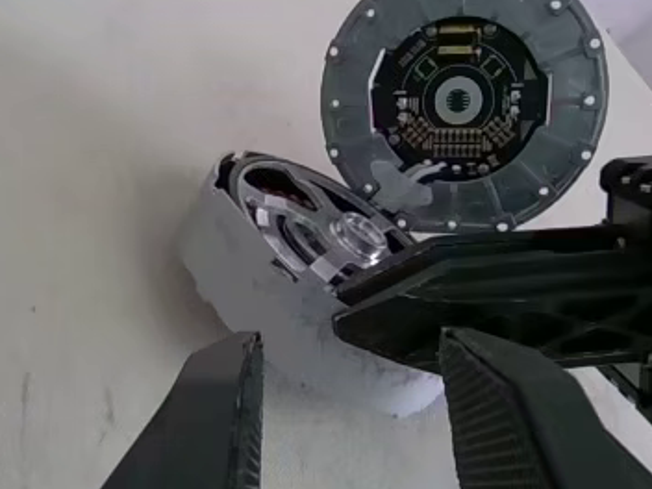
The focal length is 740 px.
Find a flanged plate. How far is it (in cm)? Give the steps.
Position in the image: (467, 80)
Edge pixels: (323, 93), (606, 93)
Apparent span = 606 - 323 = 283 px
Actual span ≈ 7.8 cm
Depth = focal length · actual span / apparent span = 740 · 7.8 / 283 = 20.4 cm
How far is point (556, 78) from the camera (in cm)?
18.8
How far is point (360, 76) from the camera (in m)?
0.214
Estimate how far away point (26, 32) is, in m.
0.241
